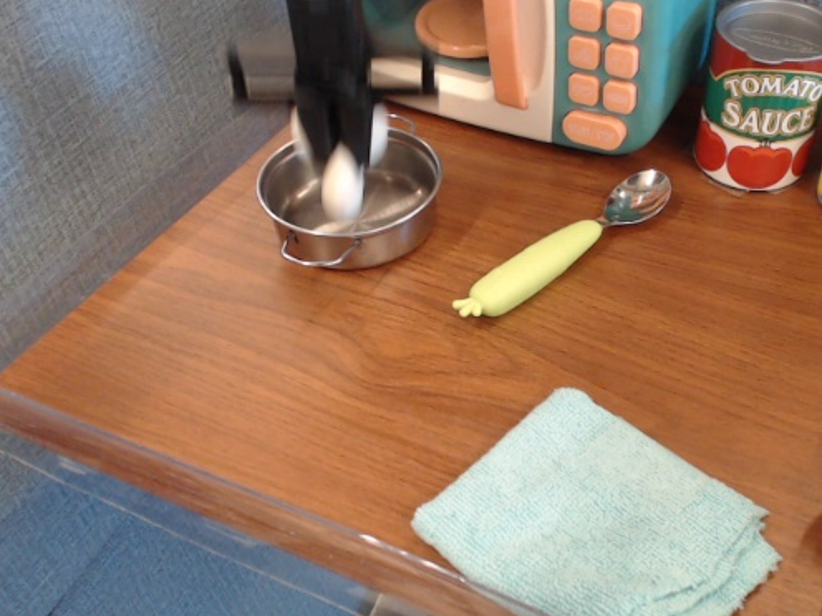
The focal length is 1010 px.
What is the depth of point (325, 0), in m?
0.45
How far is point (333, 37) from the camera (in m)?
0.46
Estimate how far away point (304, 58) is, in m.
0.47
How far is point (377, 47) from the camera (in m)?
0.47
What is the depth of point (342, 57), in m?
0.47
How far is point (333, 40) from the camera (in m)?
0.46
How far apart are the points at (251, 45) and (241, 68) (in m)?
0.01
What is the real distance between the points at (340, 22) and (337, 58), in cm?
1.9
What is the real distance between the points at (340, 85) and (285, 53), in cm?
3.0
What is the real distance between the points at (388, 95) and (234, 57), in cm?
7.3
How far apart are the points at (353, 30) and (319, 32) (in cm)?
1.6
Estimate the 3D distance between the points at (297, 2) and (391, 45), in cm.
4.9
